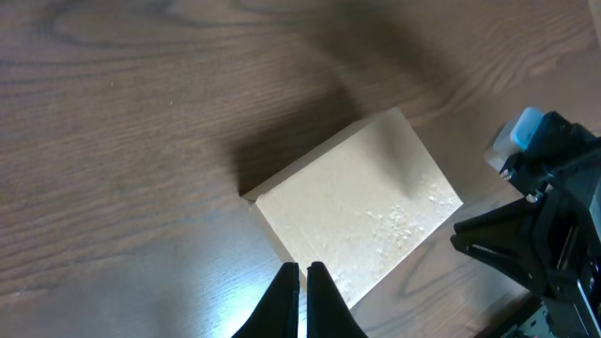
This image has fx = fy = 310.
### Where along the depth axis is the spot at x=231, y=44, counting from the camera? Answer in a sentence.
The depth is 384 millimetres.

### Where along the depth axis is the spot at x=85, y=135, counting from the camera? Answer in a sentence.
The depth is 323 millimetres.

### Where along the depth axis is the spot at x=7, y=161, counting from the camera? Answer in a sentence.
The depth is 299 millimetres.

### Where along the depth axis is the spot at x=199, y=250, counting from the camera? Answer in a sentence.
The depth is 361 millimetres.

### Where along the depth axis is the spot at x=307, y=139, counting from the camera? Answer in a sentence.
The depth is 417 millimetres.

